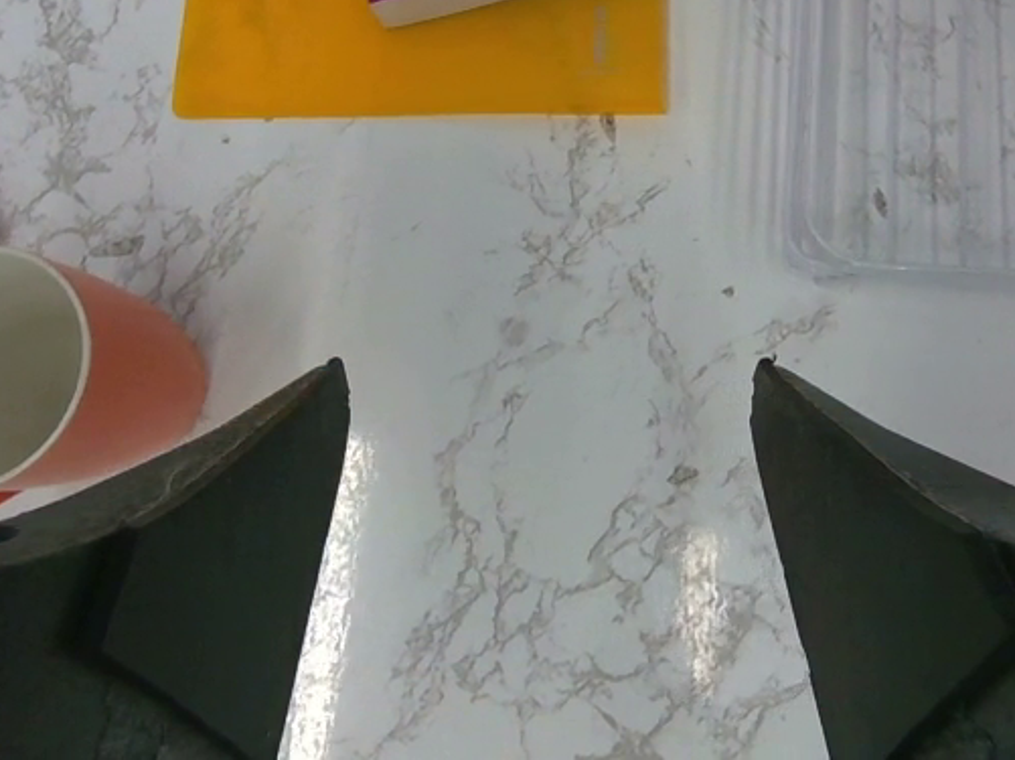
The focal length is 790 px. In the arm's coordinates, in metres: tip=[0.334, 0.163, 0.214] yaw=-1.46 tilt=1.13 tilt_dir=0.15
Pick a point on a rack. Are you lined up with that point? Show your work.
Rack: pixel (987, 71)
Spot straight below the gripper: (585, 442)
Offset right in the image ≈ 0.191 m
Offset up in the image ≈ 0.167 m
Image right, in the arm's axes = (cos(yaw), sin(yaw)) = (cos(-1.46), sin(-1.46)) = (0.111, -0.994)
Image up, in the arm's axes = (-sin(yaw), cos(yaw)) = (0.994, 0.111)
Move = offset right * image right + offset up * image up = 0.191 * (0.111, -0.994) + 0.167 * (0.994, 0.111) = (0.187, -0.171) m
Target = tip + move = (0.334, 0.163) + (0.187, -0.171) = (0.521, -0.008) m
Length of the move = sqrt(0.187^2 + (-0.171)^2) = 0.253 m
Lined up (within 0.02 m)? 0.253 >= 0.02, so no
